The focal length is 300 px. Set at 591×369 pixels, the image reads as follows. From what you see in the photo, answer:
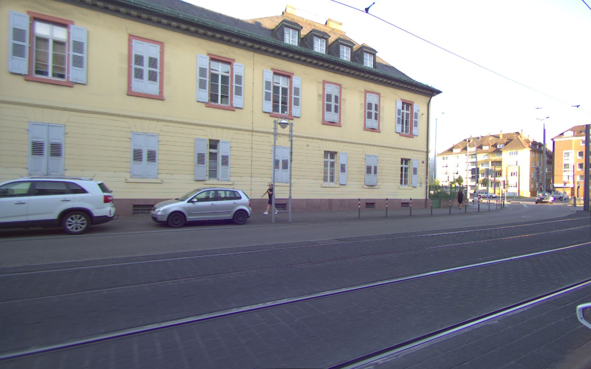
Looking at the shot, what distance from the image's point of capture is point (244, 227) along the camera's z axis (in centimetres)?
1098

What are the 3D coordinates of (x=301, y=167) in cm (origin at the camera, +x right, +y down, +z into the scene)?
(24, -114, 1827)

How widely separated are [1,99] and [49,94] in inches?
59.1

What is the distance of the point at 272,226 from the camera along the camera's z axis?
11518mm

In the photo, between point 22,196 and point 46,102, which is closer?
point 22,196

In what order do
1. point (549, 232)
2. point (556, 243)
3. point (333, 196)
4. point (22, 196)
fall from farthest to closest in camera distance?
1. point (333, 196)
2. point (549, 232)
3. point (22, 196)
4. point (556, 243)

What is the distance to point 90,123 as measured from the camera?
12.9 m

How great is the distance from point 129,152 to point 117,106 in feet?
6.39

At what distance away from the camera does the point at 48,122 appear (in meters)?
12.2

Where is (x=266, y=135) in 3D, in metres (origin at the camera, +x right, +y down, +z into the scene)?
(-1.76, -2.80, 17.07)

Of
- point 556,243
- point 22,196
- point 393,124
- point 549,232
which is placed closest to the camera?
point 556,243

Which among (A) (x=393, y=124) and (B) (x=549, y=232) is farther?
(A) (x=393, y=124)

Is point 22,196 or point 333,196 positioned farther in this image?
point 333,196

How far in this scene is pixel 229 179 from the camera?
1602 centimetres

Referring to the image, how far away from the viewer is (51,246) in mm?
7301

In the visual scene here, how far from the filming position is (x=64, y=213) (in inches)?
366

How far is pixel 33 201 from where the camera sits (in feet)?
29.1

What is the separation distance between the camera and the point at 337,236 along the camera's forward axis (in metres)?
8.79

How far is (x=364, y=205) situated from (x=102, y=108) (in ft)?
52.4

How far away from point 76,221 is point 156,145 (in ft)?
18.4

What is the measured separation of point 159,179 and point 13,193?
584 centimetres

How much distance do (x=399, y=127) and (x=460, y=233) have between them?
14.0 metres

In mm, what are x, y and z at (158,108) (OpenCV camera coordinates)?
(-6526, -3559, 14241)
